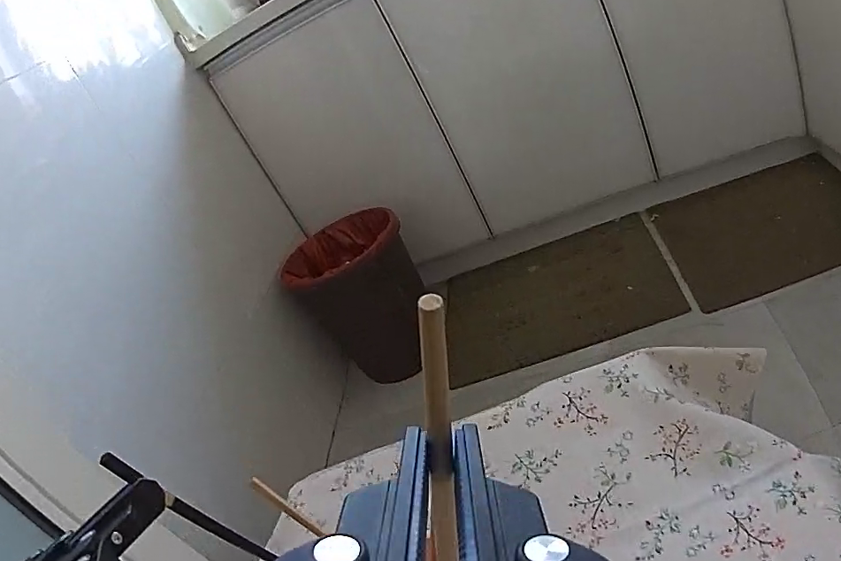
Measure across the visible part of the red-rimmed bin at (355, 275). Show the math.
True size ≈ 22.1 cm
Opposite edges: (329, 334), (410, 259)
Size in the image = √((410 - 329)² + (334 - 259)²) = 110 px
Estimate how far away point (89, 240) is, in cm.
65.2
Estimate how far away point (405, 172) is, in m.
1.154
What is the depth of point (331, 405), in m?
1.144
